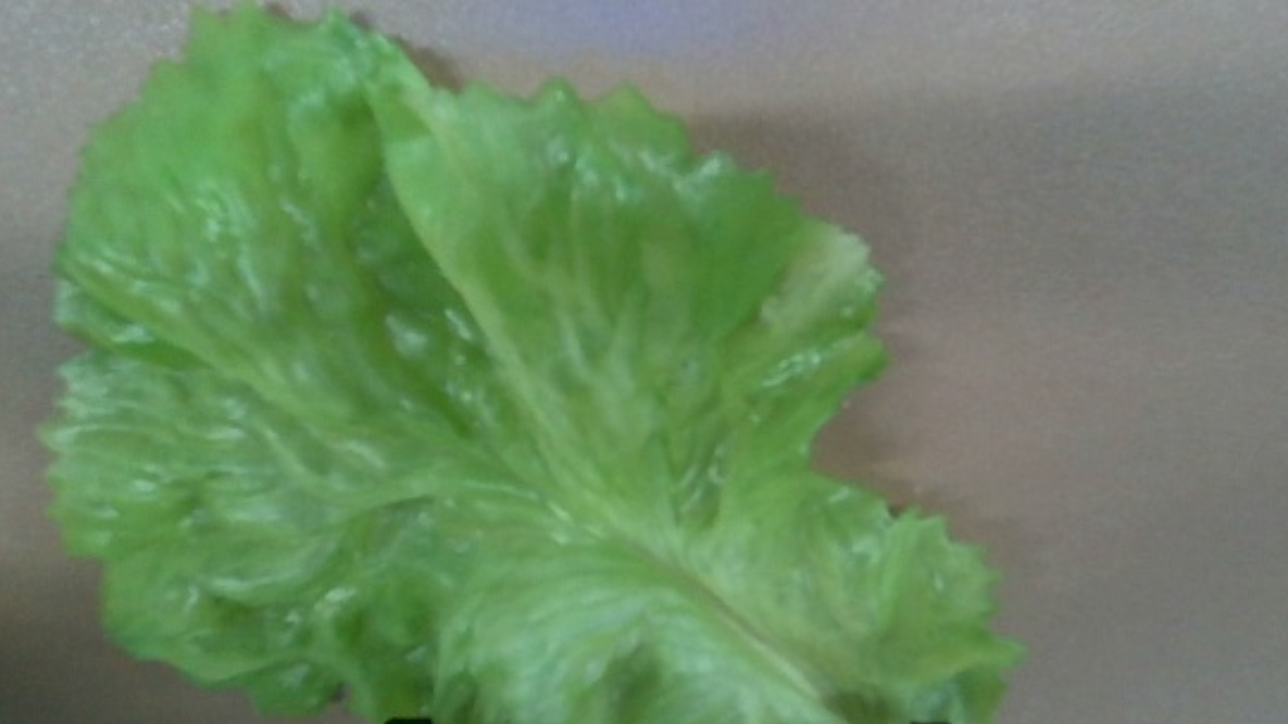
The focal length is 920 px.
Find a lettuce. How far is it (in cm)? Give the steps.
Location: (451, 391)
Edge pixels: (71, 215), (1000, 684)
Size in pixels = √((1000 − 71)² + (684 − 215)²) = 1041 px
True size ≈ 14.8 cm
Depth = focal length × true size ÷ size in pixels = 920 × 14.8 ÷ 1041 = 13.1 cm
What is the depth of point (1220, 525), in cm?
14.7
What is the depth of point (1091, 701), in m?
0.16
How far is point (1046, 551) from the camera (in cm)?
14.8
